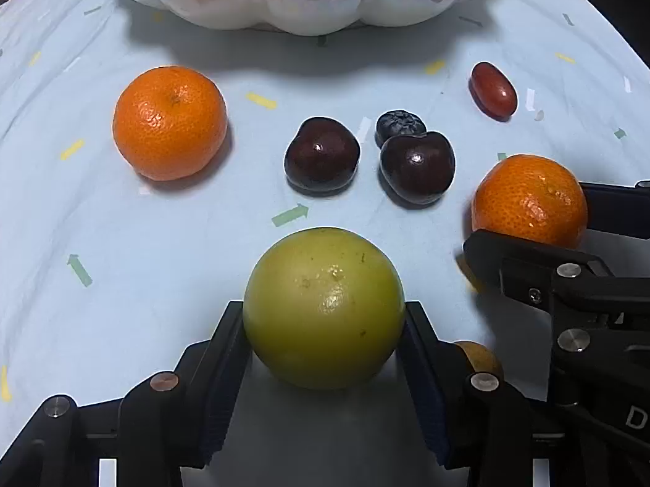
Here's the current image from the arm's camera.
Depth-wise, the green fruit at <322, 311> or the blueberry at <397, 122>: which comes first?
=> The green fruit
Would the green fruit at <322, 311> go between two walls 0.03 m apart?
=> No
